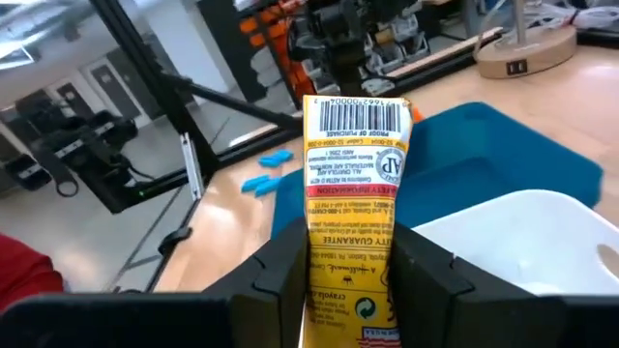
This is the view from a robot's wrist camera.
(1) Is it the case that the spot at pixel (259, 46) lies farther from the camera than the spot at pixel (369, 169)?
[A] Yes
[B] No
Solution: [A] Yes
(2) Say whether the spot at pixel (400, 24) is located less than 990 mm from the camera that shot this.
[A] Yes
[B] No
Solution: [B] No
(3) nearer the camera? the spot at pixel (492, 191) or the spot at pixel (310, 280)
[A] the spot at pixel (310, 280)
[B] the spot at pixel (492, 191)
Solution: [A] the spot at pixel (310, 280)
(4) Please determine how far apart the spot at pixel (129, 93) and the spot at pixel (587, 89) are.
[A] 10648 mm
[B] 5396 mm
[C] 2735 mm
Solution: [B] 5396 mm
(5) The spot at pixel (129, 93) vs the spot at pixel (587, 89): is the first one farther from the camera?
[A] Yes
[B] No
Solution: [A] Yes
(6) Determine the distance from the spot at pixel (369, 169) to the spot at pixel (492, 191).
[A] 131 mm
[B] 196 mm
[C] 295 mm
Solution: [C] 295 mm
